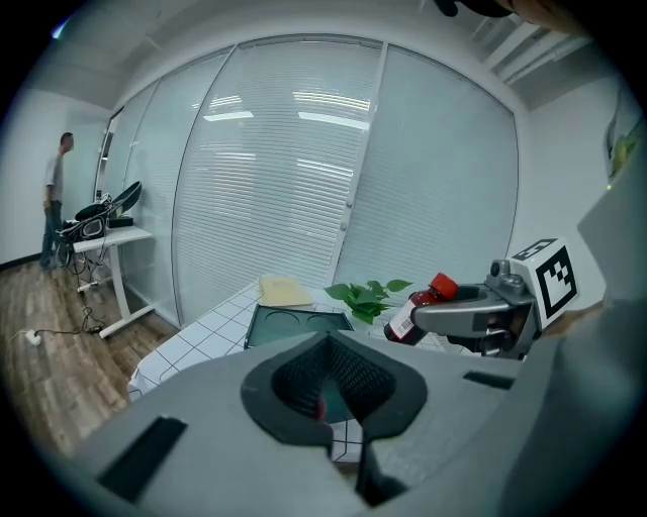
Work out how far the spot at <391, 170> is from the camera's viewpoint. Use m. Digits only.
0.628
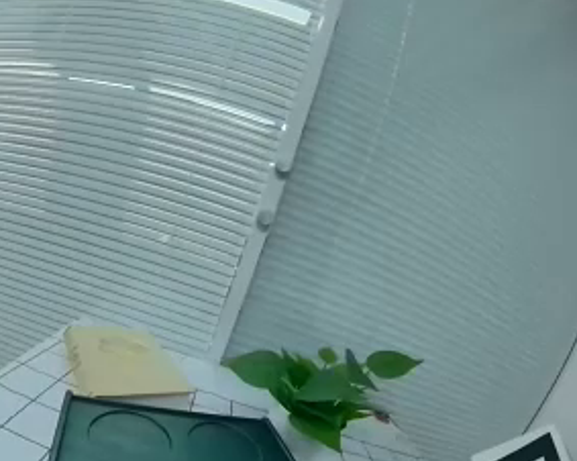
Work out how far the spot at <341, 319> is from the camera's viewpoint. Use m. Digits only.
0.696
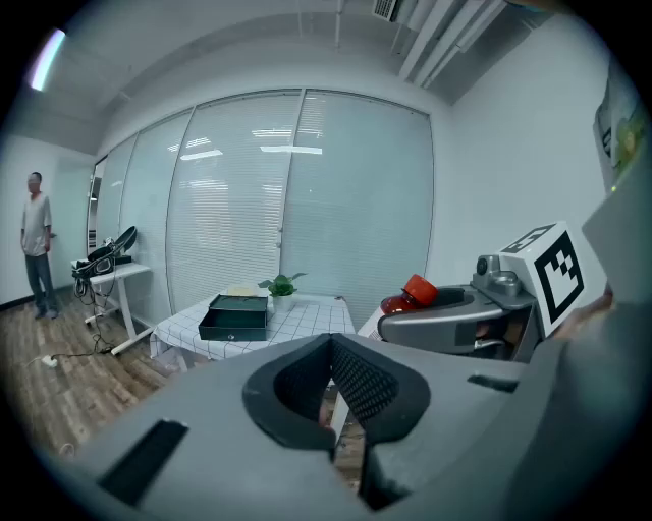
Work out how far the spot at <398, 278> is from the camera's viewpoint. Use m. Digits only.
1.052
